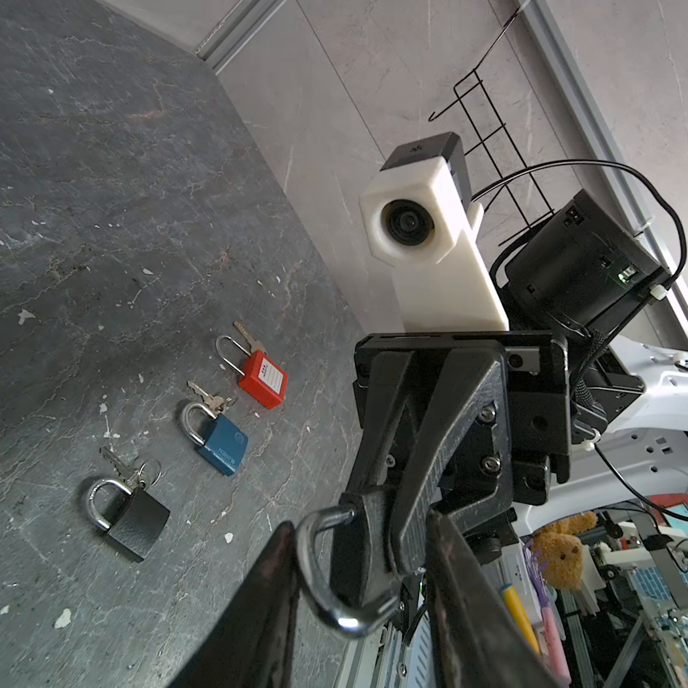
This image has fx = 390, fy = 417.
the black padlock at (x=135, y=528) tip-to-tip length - 50 millimeters
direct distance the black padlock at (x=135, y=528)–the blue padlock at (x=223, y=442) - 91 millimeters
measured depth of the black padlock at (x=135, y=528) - 237 millimeters
